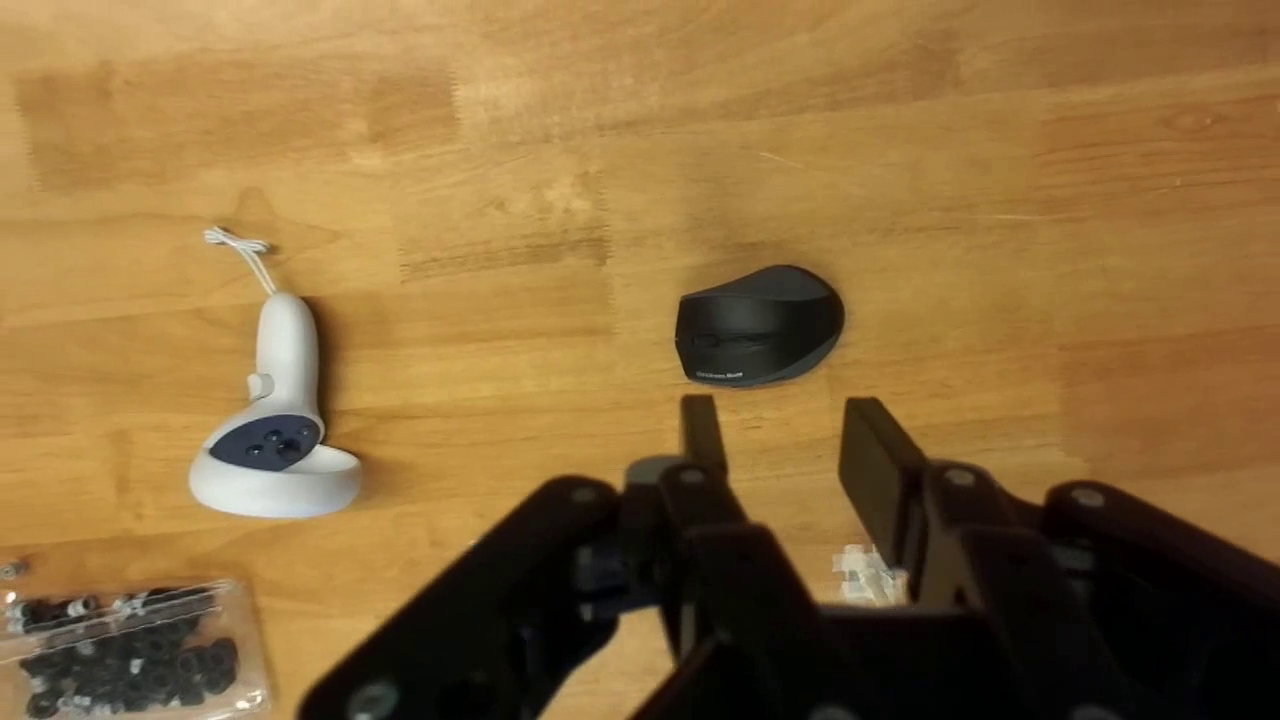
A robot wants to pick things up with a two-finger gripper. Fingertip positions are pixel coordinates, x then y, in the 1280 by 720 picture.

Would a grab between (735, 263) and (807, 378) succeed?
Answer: Yes

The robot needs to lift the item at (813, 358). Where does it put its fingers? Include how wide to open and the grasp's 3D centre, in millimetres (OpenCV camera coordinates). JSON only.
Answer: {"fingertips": [[749, 251], [763, 389]], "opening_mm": 88, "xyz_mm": [73, -26, 458]}

